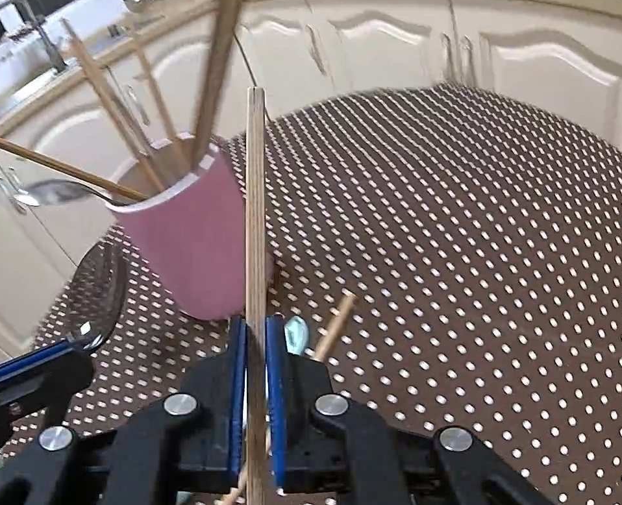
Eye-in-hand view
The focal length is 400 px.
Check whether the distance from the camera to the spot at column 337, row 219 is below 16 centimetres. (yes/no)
No
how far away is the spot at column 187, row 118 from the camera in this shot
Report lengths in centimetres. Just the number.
112.7
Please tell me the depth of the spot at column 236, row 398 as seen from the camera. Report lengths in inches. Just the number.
3.4
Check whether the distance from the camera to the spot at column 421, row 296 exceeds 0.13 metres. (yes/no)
Yes
